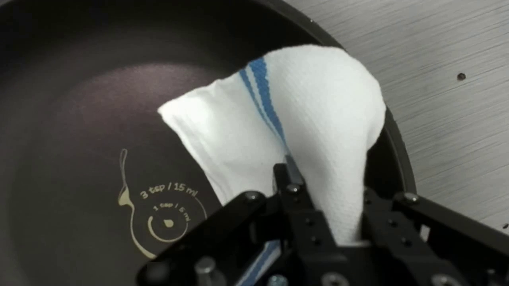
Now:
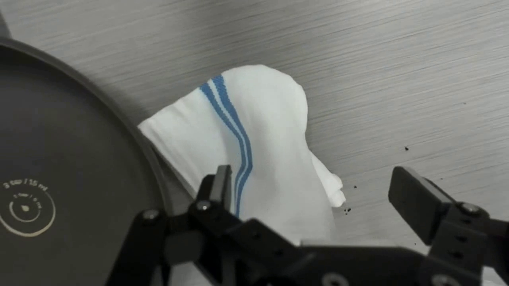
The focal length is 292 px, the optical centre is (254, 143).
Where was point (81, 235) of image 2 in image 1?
hidden
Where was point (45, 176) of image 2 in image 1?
[195, 177]
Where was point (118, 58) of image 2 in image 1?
hidden
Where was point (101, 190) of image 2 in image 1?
hidden
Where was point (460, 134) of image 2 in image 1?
out of view
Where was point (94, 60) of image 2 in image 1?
hidden
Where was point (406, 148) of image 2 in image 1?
out of view
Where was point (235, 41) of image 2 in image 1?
out of view
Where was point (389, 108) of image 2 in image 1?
out of view
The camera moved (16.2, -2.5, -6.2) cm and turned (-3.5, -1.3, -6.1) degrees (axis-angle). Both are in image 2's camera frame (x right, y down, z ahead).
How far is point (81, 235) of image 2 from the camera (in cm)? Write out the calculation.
In image 1: hidden, so can't triangulate
Estimated depth ≈ 29.7 cm
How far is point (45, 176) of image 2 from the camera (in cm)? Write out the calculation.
In image 1: (195, 177)
Lens distortion: small
Without the rotation = (195, 177) rotated by (3.5, 1.3, 6.1) degrees = (200, 153)
Shift in x = 200 - 45 = 155 px
Pixels from centre = 200 - 254 = -54 px
Depth = (focal length · move right - pixels from centre · move ahead) / shift = (292 · 16.2 - (-54) · (-6.2)) / 155 = (4730.4 - 334.8) / 155 = 4395.6 / 155 = 28.4 cm
